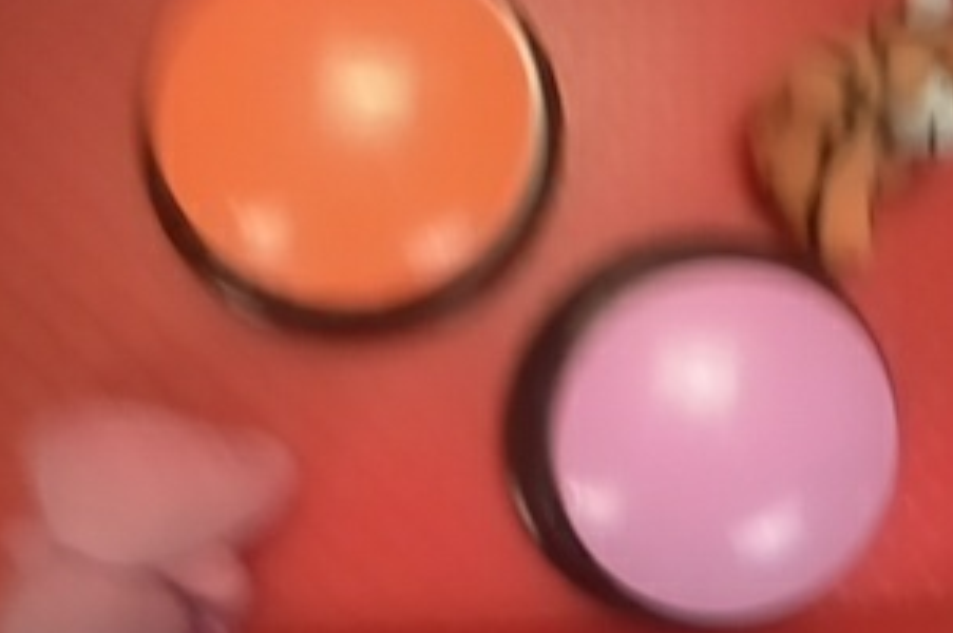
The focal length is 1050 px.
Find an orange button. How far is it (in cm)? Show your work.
Location: (346, 83)
Edge pixels: (147, 123), (552, 123)
Span in pixels = 552 − 147 = 405 px
Actual span ≈ 7.5 cm
Distance from the camera = focal length × actual span / span in pixels = 1050 × 7.5 / 405 = 19.4 cm
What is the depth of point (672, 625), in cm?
23.1
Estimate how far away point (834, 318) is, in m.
0.210
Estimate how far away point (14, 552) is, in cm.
21.5
